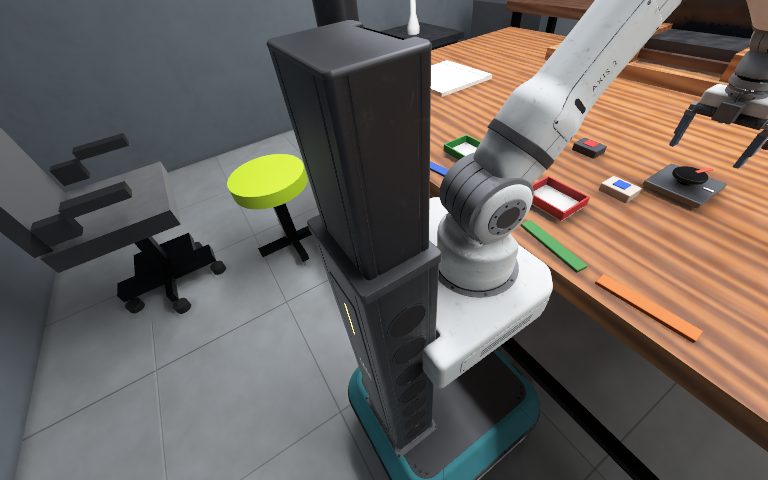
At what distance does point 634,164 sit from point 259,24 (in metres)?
2.611

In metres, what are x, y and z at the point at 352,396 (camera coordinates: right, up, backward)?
(-0.101, -0.500, -1.015)

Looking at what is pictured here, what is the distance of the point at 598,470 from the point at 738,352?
2.469 ft

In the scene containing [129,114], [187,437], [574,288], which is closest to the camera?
[574,288]

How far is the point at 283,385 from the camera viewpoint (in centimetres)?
127.8

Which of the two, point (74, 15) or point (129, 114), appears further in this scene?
point (129, 114)

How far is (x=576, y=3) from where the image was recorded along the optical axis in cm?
211.3

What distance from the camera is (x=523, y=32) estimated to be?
1.853 m

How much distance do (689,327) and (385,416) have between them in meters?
0.608

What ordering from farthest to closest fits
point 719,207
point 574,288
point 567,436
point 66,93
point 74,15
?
point 66,93, point 74,15, point 567,436, point 719,207, point 574,288

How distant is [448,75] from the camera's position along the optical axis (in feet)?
4.657

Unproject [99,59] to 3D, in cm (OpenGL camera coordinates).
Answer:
(-181.6, 115.2, -202.6)

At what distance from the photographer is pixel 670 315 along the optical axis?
540mm

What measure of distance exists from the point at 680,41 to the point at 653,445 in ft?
4.604

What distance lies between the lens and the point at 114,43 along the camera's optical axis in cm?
202.1

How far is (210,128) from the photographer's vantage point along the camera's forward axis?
2.582m

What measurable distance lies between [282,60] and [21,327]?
6.767ft

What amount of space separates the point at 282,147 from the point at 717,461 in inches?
117.05

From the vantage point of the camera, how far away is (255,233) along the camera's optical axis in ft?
6.418

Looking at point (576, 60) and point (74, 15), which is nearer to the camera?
point (576, 60)

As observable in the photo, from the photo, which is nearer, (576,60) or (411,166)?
(411,166)

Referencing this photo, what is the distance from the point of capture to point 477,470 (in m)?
0.855

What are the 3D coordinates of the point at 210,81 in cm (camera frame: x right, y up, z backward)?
(-131.4, 120.0, -240.4)
